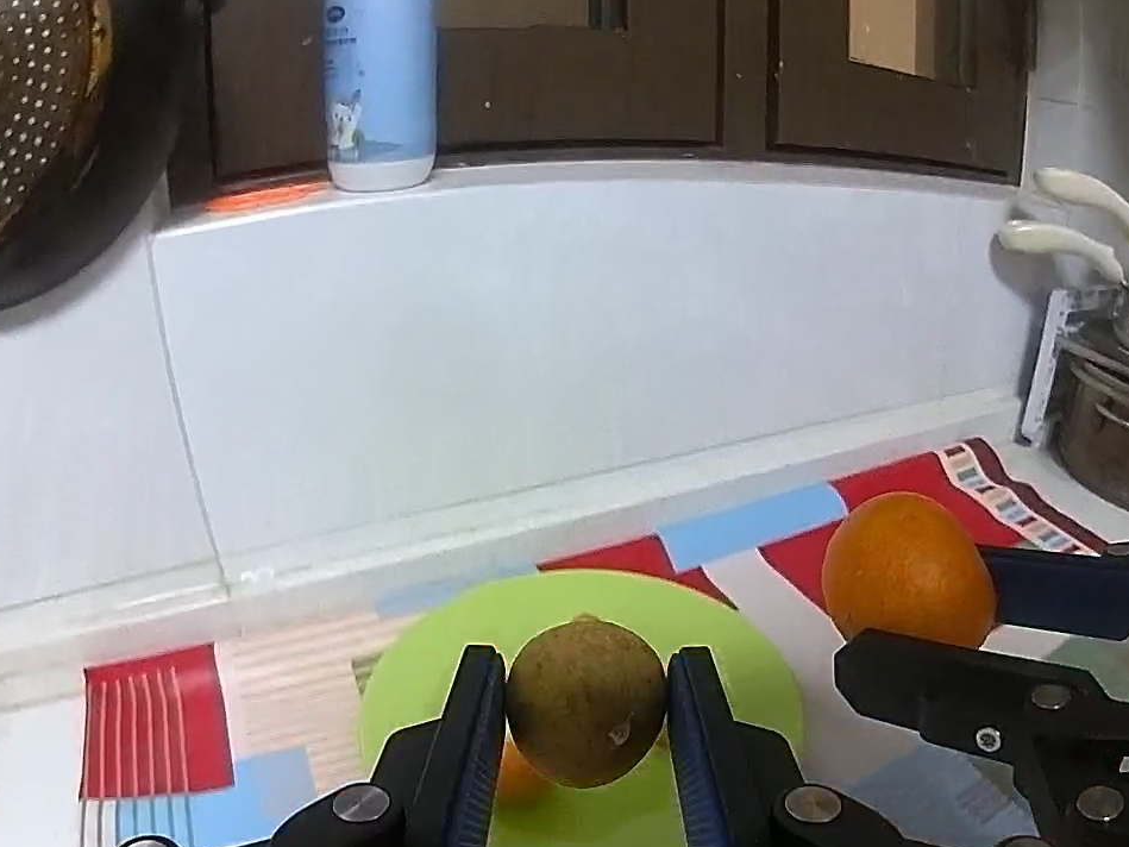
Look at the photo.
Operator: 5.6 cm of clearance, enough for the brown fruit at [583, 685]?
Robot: Yep
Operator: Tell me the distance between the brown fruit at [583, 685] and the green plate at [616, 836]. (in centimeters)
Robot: 21.9 cm
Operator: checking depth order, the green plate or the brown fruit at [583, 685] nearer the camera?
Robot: The brown fruit
